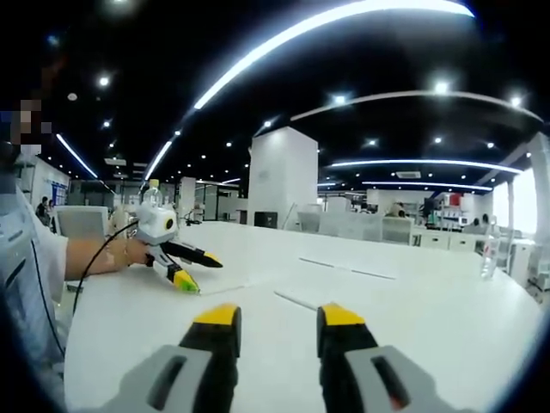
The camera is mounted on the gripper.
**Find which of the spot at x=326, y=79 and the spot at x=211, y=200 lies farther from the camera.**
spot at x=211, y=200

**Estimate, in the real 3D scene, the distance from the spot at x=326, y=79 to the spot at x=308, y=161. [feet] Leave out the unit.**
5.9

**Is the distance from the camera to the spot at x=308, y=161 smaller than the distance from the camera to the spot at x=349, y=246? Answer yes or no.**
No.

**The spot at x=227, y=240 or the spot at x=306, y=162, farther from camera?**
spot at x=306, y=162

